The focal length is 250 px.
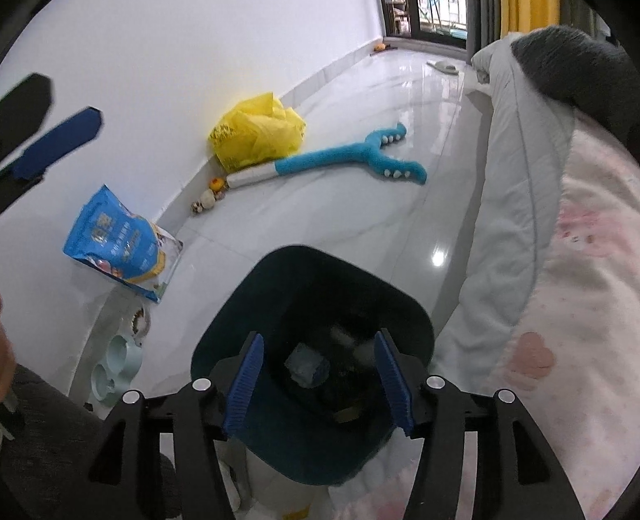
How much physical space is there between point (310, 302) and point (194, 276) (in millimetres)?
425

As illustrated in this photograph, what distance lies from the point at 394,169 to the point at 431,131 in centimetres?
30.7

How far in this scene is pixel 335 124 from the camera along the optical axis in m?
0.89

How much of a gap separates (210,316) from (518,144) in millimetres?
714

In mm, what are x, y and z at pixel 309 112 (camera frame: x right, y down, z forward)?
(-46, -654, 985)

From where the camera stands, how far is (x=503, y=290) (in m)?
0.16

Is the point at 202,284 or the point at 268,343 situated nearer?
the point at 268,343

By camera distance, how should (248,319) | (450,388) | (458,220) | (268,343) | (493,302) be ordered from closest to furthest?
(450,388) → (493,302) → (248,319) → (268,343) → (458,220)

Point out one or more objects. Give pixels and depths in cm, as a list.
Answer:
- blue pet-food bag (117, 242): 51.6 cm
- blue plush toy (352, 155): 72.8 cm
- dark teal trash bin (237, 336): 31.1 cm
- yellow bag (257, 131): 70.3 cm

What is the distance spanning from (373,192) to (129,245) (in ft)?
2.27

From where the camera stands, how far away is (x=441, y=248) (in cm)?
55.5

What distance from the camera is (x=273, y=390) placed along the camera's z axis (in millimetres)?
422

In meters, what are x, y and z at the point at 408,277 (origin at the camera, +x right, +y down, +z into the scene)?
(0.197, 0.037, 0.539)

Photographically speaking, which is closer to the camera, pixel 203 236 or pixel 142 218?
pixel 142 218

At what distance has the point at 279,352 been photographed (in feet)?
1.44

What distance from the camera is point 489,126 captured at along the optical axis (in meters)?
0.75

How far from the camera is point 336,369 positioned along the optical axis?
17.76 inches

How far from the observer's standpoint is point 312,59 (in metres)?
0.98
